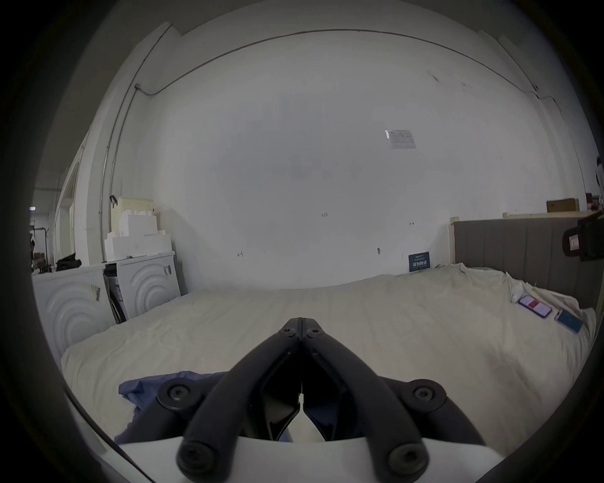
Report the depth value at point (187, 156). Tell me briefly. Estimated at 128.4 centimetres.
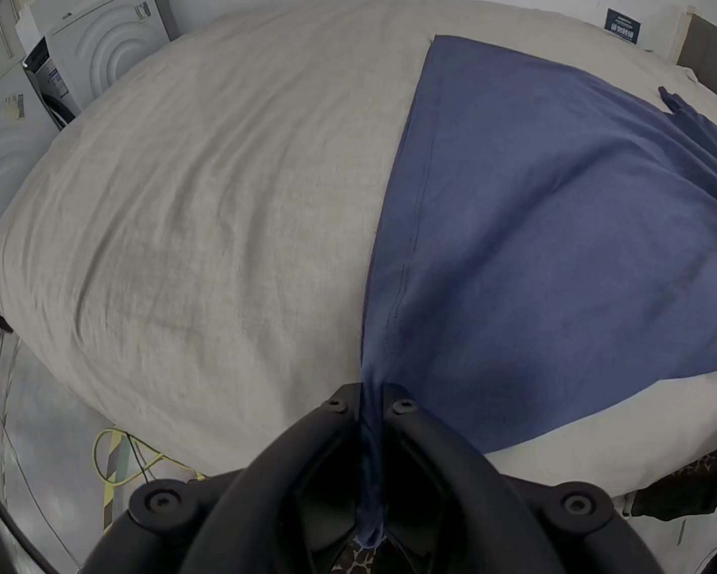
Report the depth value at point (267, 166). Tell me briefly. Estimated at 18.6 centimetres.
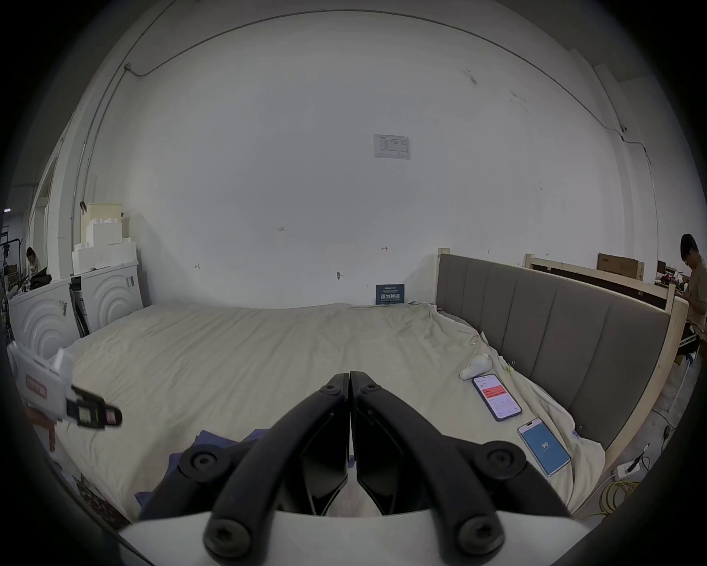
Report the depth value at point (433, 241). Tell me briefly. Estimated at 121.2 centimetres.
